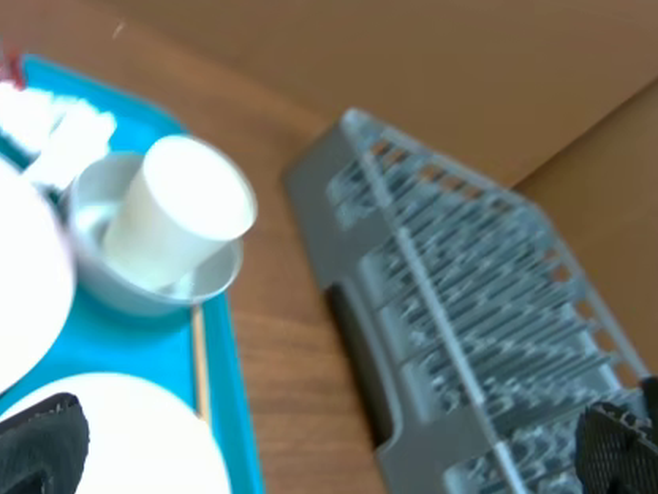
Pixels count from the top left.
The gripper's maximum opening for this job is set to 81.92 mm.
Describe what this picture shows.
A blue tray holding white plates and a grey bowl with a white cup in it sits beside a grey dish rack on a brown wooden surface, with black gripper fingers at the lower edges.
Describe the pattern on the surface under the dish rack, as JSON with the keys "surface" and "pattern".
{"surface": "brown tabletop", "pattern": "wood grain"}
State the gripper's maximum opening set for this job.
81.92 mm
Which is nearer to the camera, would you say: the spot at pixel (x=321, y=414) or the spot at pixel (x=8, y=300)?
spot at pixel (x=8, y=300)
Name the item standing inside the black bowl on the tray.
The bowl is grey, not black; it holds a white cup.
